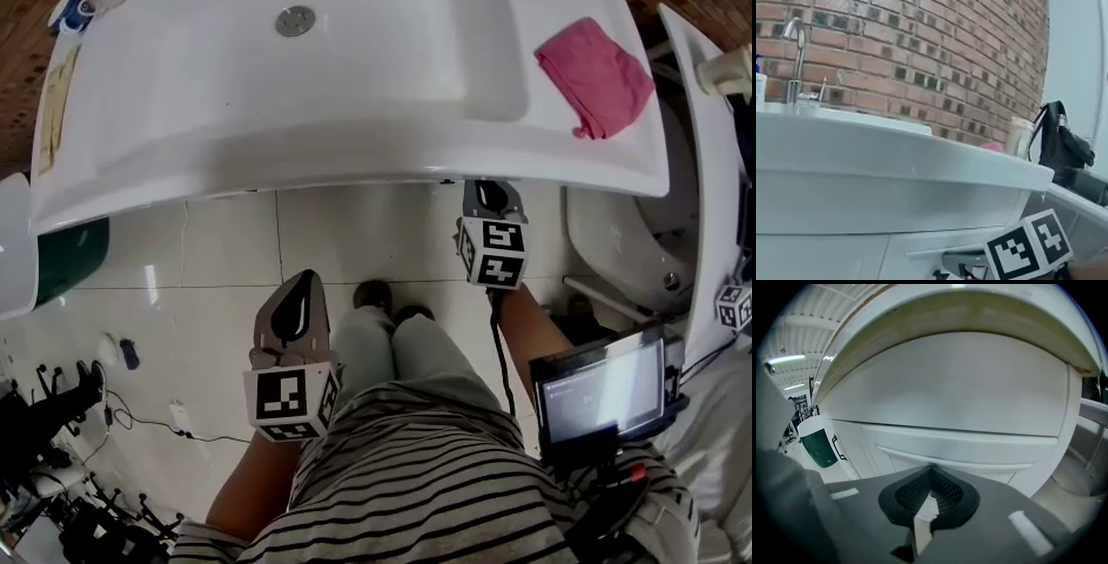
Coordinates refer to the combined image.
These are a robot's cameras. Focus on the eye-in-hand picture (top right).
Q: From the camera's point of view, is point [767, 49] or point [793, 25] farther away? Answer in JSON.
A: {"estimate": "point [767, 49]"}
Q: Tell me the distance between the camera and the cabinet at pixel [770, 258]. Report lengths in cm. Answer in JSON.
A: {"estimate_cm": 15.1}
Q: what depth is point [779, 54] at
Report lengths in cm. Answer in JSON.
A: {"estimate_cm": 48.8}
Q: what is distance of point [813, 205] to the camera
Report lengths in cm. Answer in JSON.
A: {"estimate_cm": 17.6}
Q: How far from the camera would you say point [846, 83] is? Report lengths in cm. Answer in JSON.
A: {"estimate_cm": 63.1}
